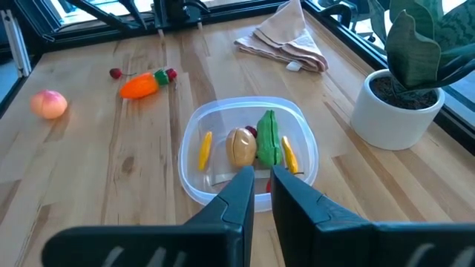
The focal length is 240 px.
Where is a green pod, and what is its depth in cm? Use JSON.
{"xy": [268, 139], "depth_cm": 33.2}
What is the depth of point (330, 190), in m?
0.32
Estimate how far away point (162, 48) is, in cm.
63.1
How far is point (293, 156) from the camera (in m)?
0.34
